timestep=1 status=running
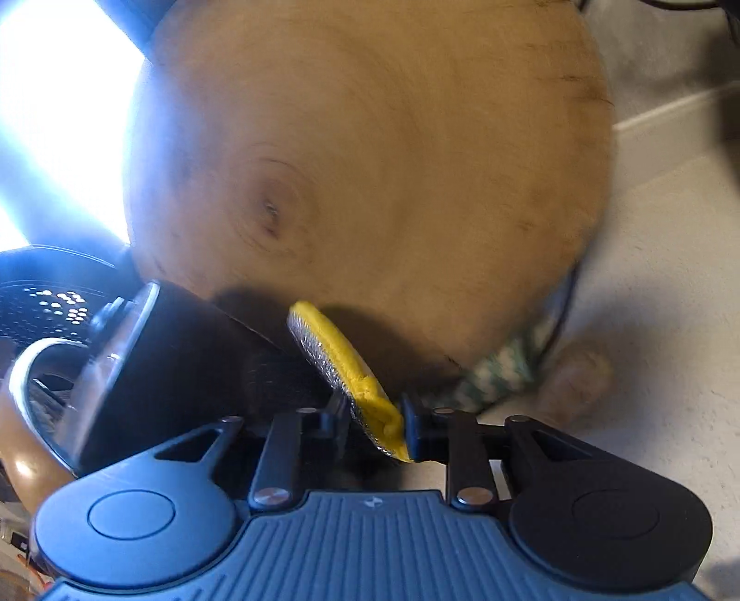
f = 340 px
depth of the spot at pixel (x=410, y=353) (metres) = 0.209
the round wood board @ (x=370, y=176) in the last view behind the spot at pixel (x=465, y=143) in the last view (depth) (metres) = 0.025
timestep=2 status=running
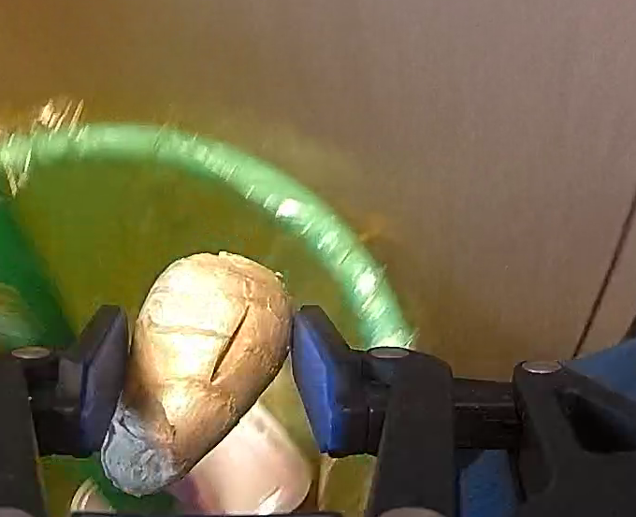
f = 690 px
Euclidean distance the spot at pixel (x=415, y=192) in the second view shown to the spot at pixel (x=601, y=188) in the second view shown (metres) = 0.095
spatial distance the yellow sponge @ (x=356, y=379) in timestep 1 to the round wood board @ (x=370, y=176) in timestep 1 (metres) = 0.096
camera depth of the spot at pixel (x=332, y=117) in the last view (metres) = 0.319
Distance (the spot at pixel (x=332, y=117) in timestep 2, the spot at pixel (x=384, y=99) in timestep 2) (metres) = 0.034
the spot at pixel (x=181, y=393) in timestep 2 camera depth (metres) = 0.112
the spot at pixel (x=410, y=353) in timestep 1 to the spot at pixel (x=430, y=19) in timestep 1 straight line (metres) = 0.183
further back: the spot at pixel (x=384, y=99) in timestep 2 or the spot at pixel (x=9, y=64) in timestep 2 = spot at pixel (x=9, y=64) in timestep 2
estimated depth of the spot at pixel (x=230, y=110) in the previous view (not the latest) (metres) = 0.166
